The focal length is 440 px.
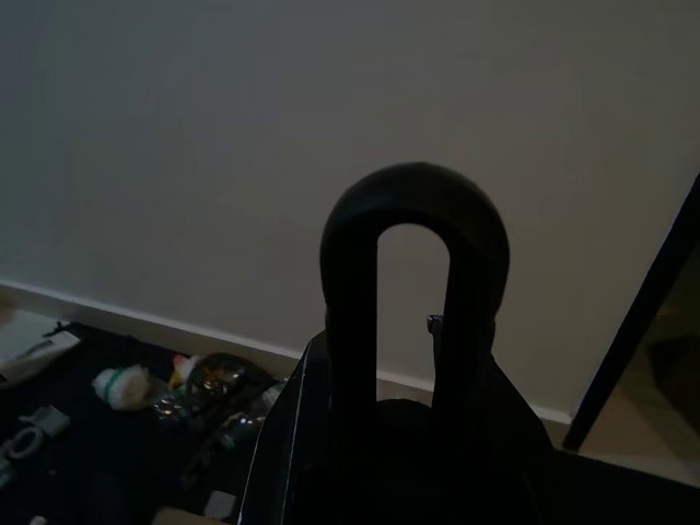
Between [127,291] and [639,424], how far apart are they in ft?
3.120

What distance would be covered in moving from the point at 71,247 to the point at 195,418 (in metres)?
0.393

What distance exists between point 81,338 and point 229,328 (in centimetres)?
34.8

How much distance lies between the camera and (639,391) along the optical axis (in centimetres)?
80.6

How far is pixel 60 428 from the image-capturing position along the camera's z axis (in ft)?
2.501

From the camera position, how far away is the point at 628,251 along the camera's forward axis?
0.488 m

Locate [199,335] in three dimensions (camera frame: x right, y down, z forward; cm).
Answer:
(-27.3, 14.6, 83.3)

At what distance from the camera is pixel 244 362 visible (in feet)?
2.676

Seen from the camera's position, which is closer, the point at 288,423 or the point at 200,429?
the point at 288,423

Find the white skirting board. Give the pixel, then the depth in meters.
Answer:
(143, 321), 0.870 meters

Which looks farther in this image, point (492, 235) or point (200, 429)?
point (200, 429)

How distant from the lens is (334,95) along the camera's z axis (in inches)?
19.27

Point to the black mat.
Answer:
(98, 469)

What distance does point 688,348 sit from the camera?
0.740 meters

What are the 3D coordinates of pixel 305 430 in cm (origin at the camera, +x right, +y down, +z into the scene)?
(-0.6, 2.6, 6.6)

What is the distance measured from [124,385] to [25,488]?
0.192 meters

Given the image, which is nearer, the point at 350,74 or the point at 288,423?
the point at 288,423

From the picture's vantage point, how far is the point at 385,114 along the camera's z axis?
0.482 meters

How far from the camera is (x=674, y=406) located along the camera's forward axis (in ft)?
2.549
